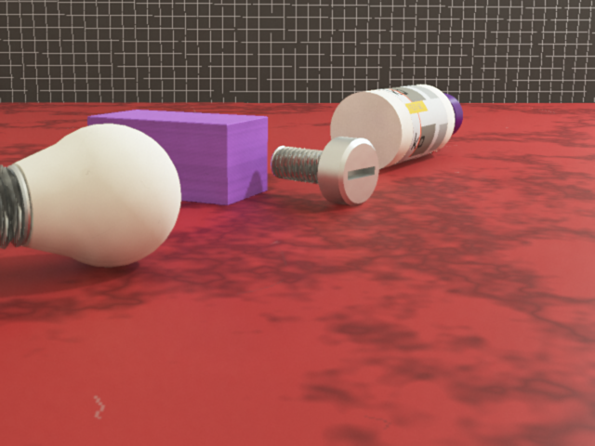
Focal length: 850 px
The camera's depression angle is 13°.
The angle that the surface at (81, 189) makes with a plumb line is 19°.
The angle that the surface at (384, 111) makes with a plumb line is 0°.
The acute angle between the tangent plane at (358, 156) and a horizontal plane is 90°.
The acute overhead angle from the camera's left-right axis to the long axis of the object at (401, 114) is 59°.
